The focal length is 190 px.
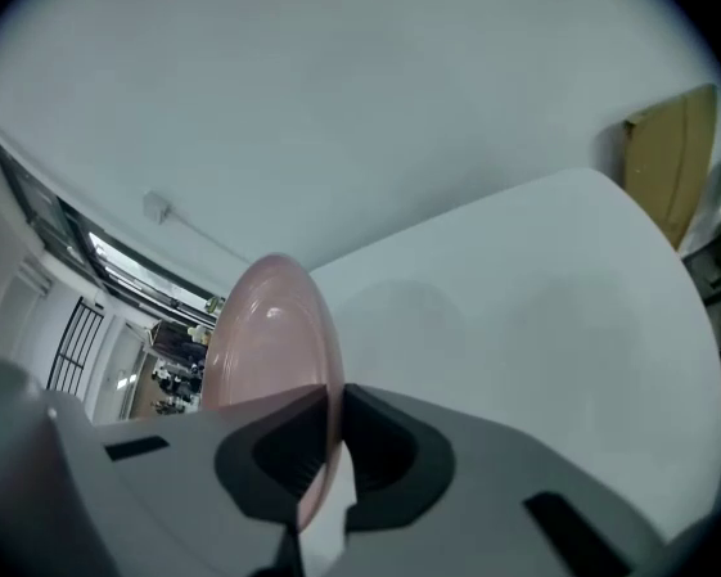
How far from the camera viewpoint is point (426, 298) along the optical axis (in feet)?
0.773

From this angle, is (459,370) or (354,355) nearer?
(459,370)

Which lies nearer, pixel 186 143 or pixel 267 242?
pixel 186 143

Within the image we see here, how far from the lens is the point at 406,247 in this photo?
306mm

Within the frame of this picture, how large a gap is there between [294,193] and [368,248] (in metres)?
0.216

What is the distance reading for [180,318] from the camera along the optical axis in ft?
7.335

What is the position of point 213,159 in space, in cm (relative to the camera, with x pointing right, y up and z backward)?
(-32.3, 29.2, -31.8)

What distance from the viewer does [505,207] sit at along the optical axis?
0.214 meters

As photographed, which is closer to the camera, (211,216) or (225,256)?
(211,216)

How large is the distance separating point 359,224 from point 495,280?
13.79 inches

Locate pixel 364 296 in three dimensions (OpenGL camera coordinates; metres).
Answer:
(0.006, -0.013, -0.316)

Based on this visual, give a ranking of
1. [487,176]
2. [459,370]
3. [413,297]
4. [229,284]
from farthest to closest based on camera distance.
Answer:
[229,284]
[487,176]
[413,297]
[459,370]

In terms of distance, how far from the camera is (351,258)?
400 mm

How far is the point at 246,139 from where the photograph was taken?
11.45 inches

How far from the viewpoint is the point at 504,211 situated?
8.39 inches

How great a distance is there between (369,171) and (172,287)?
2.236 m

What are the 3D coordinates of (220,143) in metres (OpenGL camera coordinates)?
(-0.286, 0.307, -0.289)

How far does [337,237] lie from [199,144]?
402mm

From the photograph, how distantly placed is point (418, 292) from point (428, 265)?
0.042 metres

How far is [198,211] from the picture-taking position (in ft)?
1.431

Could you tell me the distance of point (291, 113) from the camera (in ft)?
0.854

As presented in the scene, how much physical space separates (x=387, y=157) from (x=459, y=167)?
0.473ft

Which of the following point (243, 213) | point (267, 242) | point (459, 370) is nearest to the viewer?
point (459, 370)
